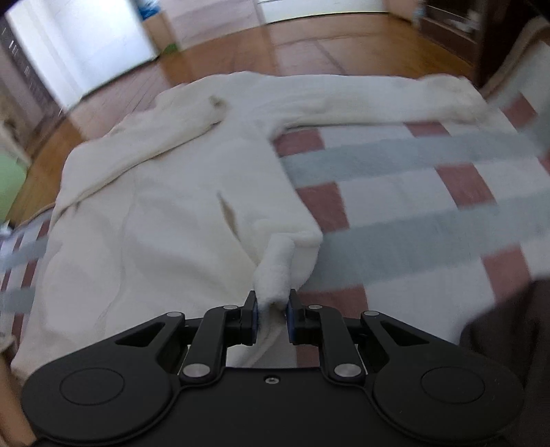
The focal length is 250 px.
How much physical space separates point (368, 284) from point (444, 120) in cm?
29.7

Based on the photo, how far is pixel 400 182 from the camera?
0.839 ft

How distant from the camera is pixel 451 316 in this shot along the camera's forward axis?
17.1cm

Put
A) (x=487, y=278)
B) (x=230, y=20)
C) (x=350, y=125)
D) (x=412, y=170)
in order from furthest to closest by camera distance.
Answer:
1. (x=230, y=20)
2. (x=350, y=125)
3. (x=412, y=170)
4. (x=487, y=278)

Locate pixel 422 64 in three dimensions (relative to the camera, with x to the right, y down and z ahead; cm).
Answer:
(34.7, -38.9, 40.5)

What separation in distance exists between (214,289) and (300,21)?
4.256 feet

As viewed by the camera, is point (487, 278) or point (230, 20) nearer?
point (487, 278)

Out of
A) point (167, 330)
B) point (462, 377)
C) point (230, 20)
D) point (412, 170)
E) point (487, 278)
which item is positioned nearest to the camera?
point (462, 377)

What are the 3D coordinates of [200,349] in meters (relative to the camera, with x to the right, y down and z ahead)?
(-0.020, 0.032, 0.067)

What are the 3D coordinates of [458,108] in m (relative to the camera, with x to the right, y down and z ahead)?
(0.301, -0.205, 0.288)

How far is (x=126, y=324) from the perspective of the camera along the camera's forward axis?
0.20 m

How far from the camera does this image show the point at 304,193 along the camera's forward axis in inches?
11.03

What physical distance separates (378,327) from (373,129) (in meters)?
0.32

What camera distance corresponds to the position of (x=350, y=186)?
271mm

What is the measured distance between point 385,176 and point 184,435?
29.3cm

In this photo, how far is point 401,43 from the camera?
1.670 feet

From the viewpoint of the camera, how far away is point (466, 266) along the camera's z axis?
18.7 cm

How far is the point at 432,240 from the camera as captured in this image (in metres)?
0.21

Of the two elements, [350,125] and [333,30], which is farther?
[333,30]

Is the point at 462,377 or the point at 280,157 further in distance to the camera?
the point at 280,157

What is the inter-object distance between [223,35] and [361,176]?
1178 mm

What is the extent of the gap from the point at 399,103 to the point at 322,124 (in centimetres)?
13.8

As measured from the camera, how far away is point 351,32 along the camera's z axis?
2.110 ft
